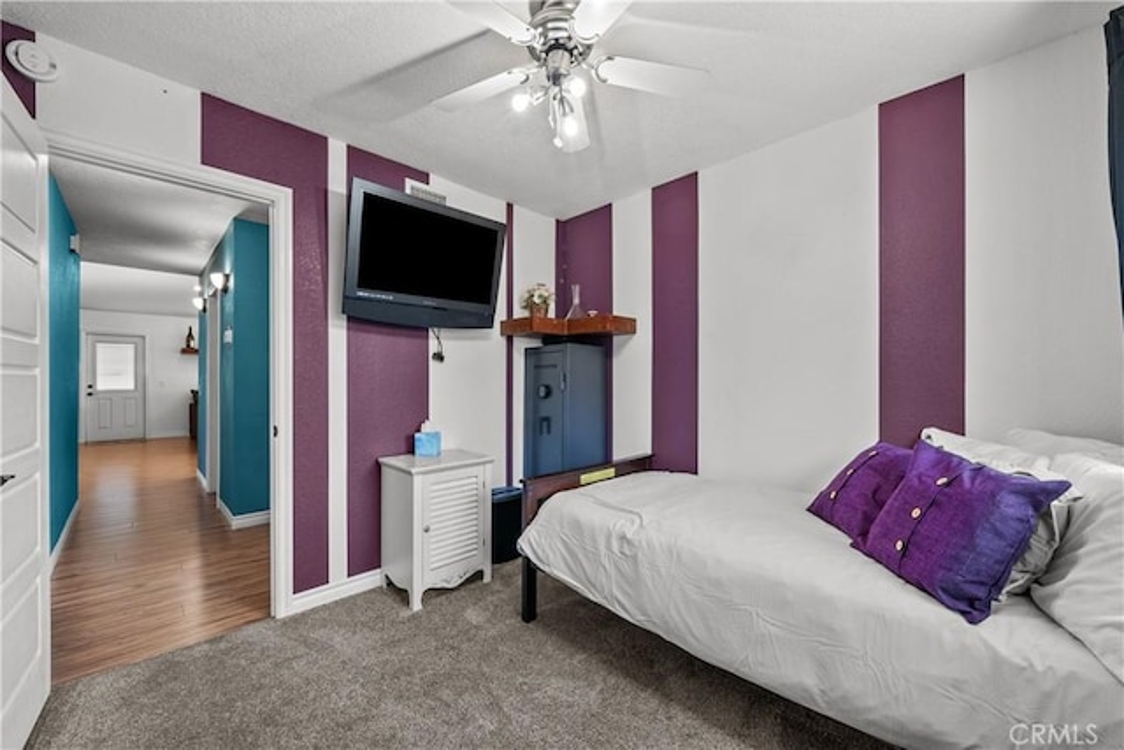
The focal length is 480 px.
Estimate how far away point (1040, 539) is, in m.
1.240
